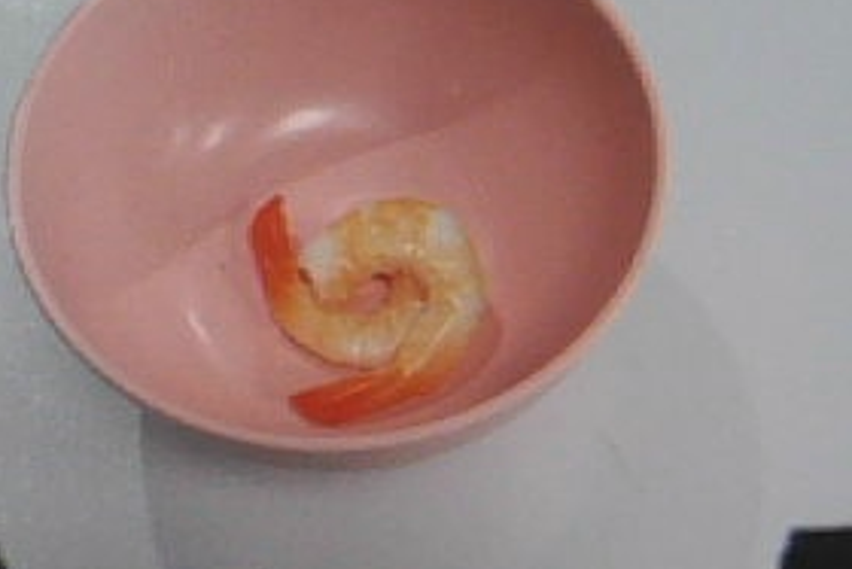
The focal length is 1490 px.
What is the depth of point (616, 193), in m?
0.316
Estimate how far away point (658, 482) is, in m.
0.331
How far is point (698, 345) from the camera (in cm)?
34.8
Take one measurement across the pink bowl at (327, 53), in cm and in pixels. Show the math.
Real size ≈ 13.2 cm
Edge pixels: (10, 176), (661, 176)
Size in the image = 661 - 10 = 651 px
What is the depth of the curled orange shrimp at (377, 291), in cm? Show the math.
Real size ≈ 4.8 cm
Edge pixels: (276, 318), (479, 265)
Size in the image = √((479 - 276)² + (318 - 265)²) = 210 px
Depth = focal length · real size / size in the image = 1490 · 4.8 / 210 = 34.1 cm
